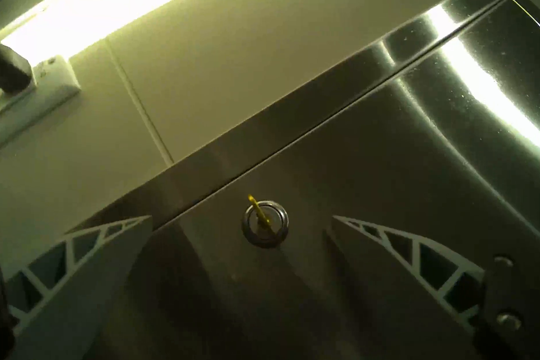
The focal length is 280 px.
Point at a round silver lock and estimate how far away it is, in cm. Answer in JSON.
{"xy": [267, 231], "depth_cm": 13.3}
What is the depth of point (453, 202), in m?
0.13
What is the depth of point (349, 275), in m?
0.12
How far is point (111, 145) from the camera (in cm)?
16.5
